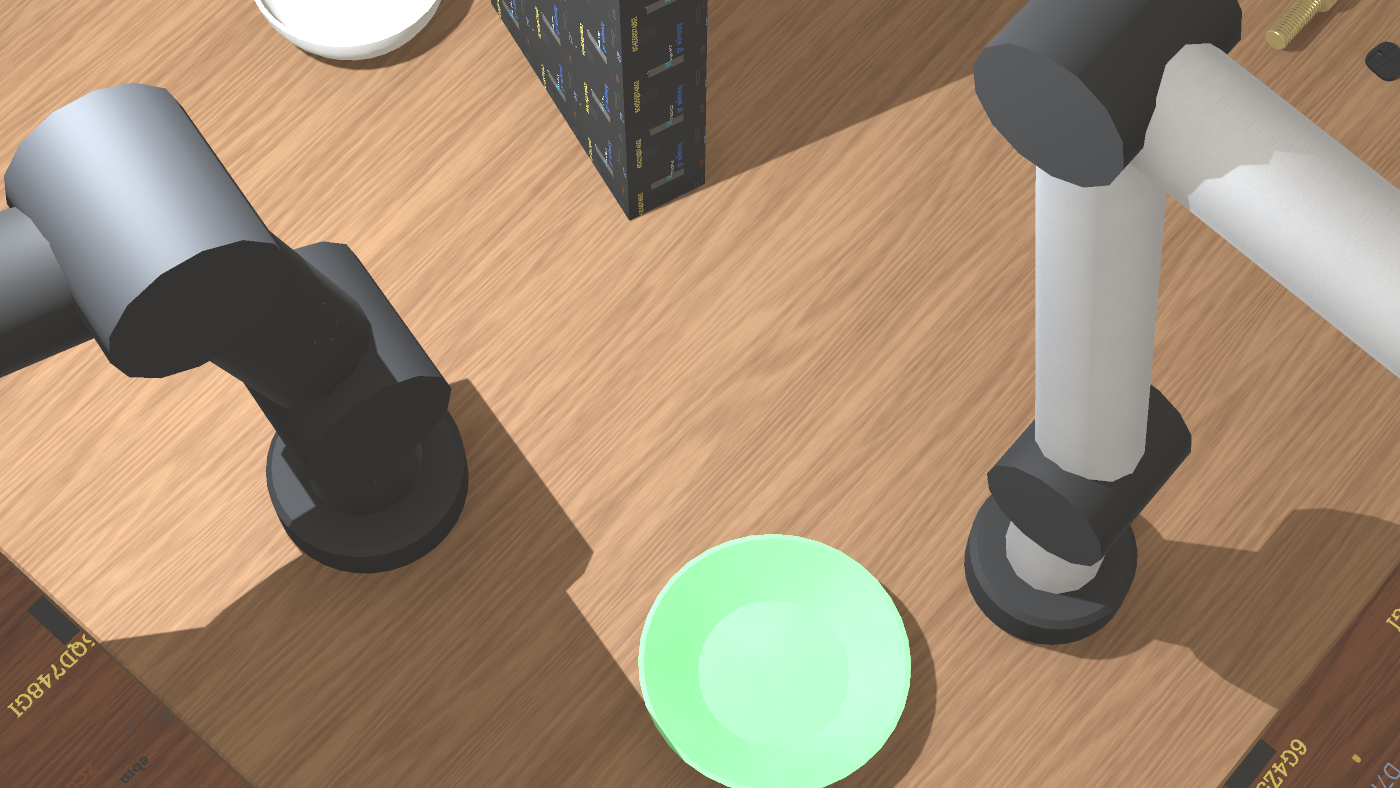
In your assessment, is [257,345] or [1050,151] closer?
[1050,151]

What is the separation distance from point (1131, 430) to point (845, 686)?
0.267 meters

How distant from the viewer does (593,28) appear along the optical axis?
1.273m

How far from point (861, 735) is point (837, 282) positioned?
297mm

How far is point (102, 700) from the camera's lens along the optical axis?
202.3 centimetres

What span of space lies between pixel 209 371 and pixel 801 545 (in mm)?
380

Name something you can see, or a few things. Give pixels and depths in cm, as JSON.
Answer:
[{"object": "bolt", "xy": [1295, 21], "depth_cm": 145.8}]

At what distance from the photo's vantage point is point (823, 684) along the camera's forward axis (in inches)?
50.47

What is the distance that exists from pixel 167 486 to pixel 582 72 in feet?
1.151

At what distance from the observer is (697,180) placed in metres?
1.416

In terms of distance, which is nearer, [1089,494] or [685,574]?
[1089,494]

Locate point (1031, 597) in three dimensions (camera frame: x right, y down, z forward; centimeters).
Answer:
(18.9, 11.6, 127.2)

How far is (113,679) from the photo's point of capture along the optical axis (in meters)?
2.031

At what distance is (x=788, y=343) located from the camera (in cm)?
137.9

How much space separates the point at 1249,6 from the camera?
4.877 ft

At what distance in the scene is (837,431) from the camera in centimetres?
135.4

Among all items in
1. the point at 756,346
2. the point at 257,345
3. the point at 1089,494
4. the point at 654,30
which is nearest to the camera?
the point at 257,345

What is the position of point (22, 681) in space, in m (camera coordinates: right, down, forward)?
(-0.615, 0.261, 2.030)
